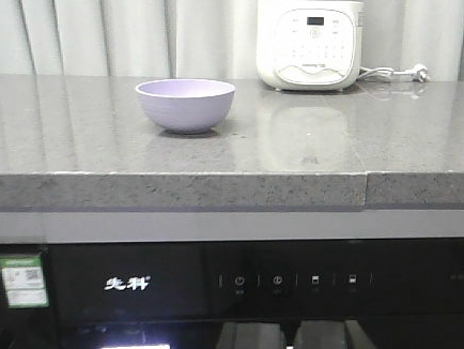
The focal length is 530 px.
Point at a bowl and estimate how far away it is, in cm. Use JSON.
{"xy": [186, 106], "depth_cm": 68.5}
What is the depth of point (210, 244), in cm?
63.7
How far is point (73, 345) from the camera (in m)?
0.67
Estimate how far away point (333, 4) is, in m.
0.96
